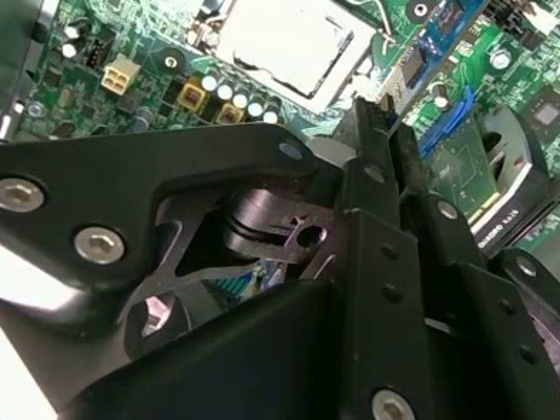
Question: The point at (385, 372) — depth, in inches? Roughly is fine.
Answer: About 3 inches

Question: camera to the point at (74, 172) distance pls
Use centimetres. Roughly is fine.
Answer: About 8 centimetres

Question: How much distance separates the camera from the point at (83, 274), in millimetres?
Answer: About 71 millimetres

